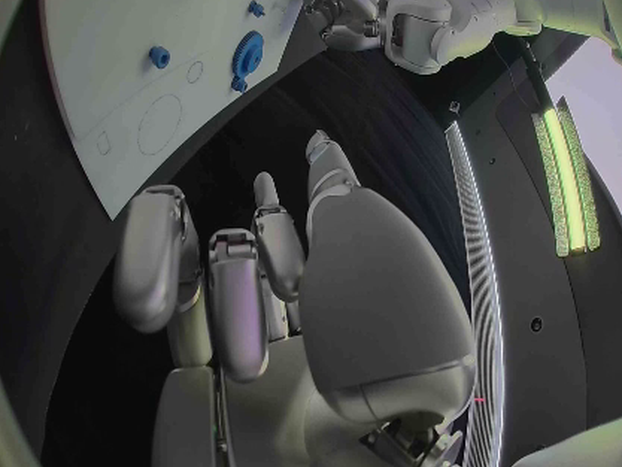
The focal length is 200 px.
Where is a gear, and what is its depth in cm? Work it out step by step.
Position in the image: (248, 54)
Edges: (244, 74), (252, 32)
Size in pixels = sqrt((252 - 244)**2 + (74 - 32)**2) = 43 px
Real size ~ 5.1 cm
Distance = focal length * real size / size in pixels = 200 * 5.1 / 43 = 23.7 cm
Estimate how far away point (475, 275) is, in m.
1.238
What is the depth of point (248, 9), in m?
0.189
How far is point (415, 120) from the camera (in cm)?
192.1
